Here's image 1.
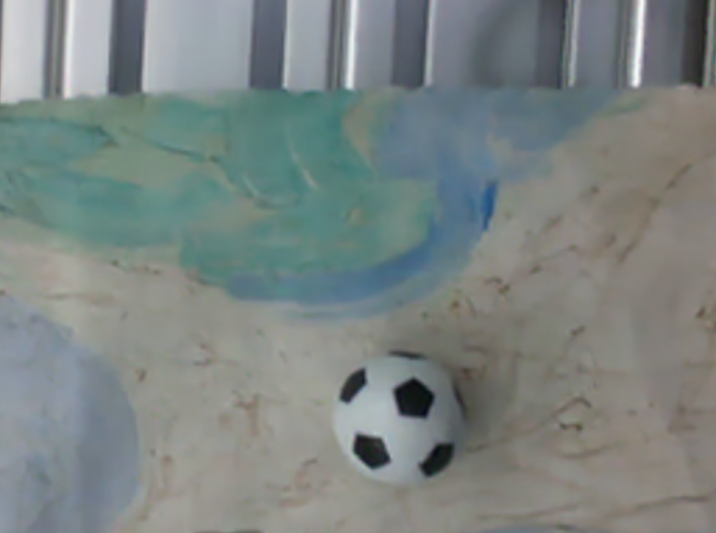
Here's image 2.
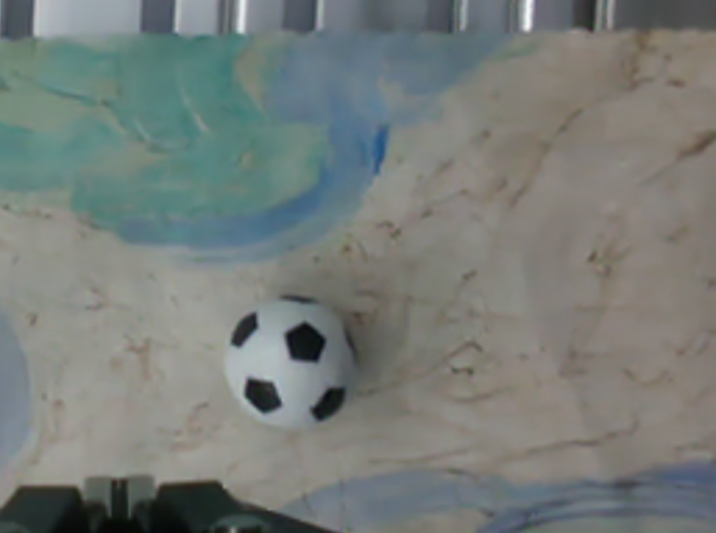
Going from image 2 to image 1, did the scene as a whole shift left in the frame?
no
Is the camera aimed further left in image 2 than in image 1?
no
